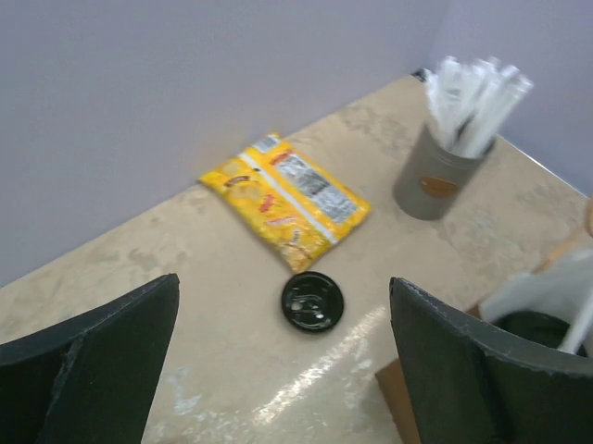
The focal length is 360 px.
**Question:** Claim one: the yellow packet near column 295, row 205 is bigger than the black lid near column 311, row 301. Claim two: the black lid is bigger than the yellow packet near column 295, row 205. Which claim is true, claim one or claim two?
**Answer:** claim one

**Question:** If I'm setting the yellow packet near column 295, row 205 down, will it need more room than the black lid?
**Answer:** yes

